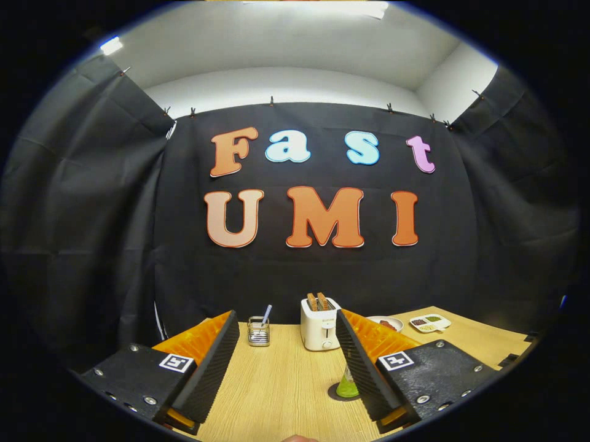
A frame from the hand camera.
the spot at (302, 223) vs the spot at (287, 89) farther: The spot at (287, 89)
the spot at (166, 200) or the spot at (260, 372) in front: The spot at (260, 372)
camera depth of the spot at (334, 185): 90.9 centimetres
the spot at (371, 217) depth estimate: 87.2 centimetres
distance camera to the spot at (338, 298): 79.4 centimetres
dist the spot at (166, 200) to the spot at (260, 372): 96.6 centimetres
